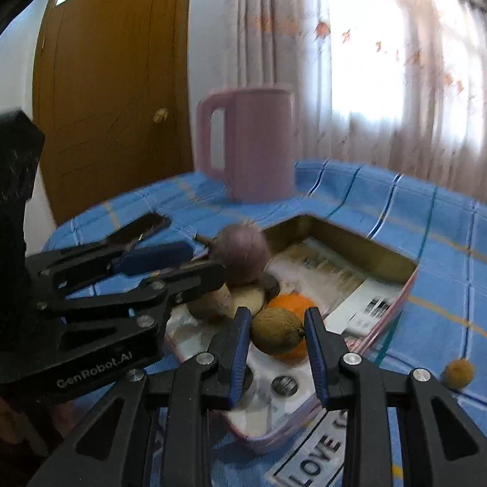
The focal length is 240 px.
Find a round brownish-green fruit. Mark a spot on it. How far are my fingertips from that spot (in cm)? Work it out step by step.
Where the fingertips would meet: at (277, 317), depth ≈ 12.9 cm
Round brownish-green fruit: at (277, 332), depth ≈ 11.1 cm
Forward = object depth - fingertip depth = 11.1 - 12.9 = -1.8 cm
Right of the fingertips ≈ 0.0 cm
Down from the fingertips ≈ 0.3 cm
Total distance = sqrt(forward^2 + right^2 + down^2) = sqrt((-1.8)^2 + 0.0^2 + 0.3^2) = 1.8 cm
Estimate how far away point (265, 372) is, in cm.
15.5
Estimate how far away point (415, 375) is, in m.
0.063
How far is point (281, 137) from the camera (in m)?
0.371
